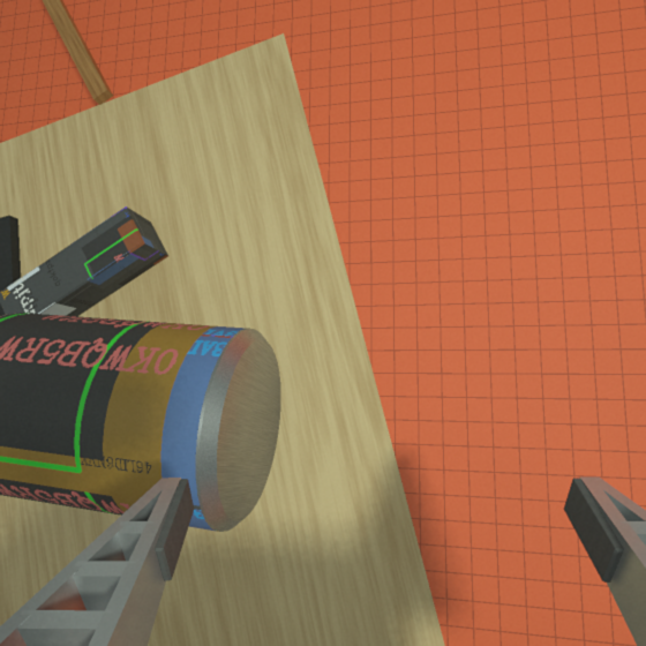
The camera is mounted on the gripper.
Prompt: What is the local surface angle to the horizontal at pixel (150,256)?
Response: roughly 90°

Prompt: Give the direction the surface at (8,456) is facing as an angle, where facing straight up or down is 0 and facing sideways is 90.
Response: roughly 25°

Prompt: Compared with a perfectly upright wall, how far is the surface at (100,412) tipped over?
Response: roughly 86°

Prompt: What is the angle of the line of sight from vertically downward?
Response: roughly 14°

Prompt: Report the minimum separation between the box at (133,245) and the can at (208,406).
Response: roughly 1.0cm

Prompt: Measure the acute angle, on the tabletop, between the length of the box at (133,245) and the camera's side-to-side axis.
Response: roughly 30°

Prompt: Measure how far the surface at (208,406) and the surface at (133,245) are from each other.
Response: roughly 10.7cm

